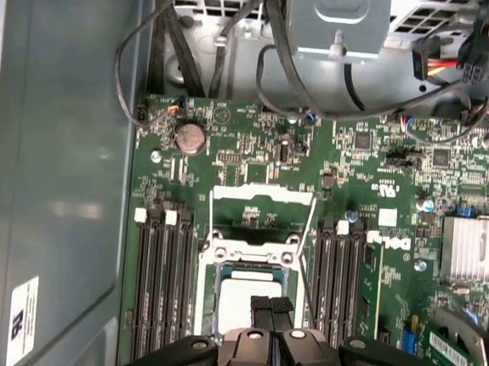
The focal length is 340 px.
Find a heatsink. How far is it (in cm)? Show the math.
Position in the image: (476, 249)
Opposite edges: (475, 279), (479, 219)
Size in the image = √((479 - 475)² + (279 - 219)²) = 60 px
Real size ≈ 4.2 cm
Depth = focal length × real size / size in the image = 340 × 4.2 / 60 = 23.8 cm
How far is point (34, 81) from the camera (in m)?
0.124
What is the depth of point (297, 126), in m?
0.241
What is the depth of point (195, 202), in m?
0.239
